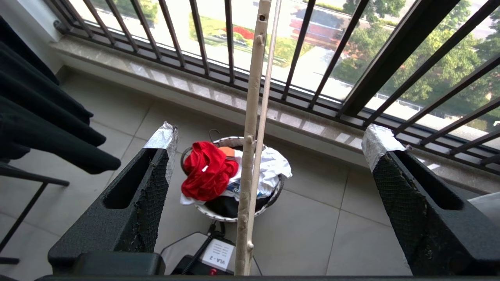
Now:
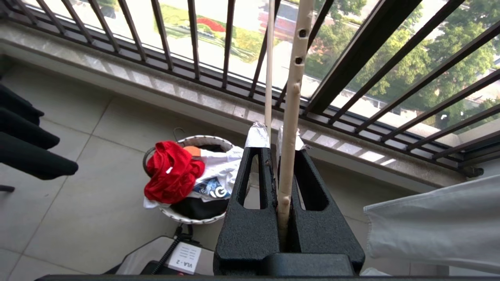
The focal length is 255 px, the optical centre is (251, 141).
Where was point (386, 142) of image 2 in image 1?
[426, 145]
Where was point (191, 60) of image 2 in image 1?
[227, 65]
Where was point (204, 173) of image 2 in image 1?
[238, 172]
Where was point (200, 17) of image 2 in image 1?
[233, 26]
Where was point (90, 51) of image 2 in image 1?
[135, 59]
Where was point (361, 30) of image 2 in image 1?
[397, 31]
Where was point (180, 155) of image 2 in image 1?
[215, 154]
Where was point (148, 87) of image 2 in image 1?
[186, 91]
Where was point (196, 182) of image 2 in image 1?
[229, 181]
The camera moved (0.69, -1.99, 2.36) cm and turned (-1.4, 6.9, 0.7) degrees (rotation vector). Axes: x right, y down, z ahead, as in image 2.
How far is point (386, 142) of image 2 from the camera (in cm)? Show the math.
In image 1: (426, 145)
Lens distortion: small
Corrected for the turn = (426, 145) rotated by (1.4, -6.9, -0.7) degrees = (384, 137)
Shift in y = 137 − 142 = -5 px, too small to triangulate
Estimated depth ≈ 114.2 cm
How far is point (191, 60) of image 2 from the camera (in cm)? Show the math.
In image 1: (227, 65)
Lens distortion: small
Corrected for the turn = (227, 65) rotated by (1.4, -6.9, -0.7) degrees = (194, 57)
Shift in x = 194 − 191 = 3 px, too small to triangulate
Estimated depth ≈ 109.8 cm
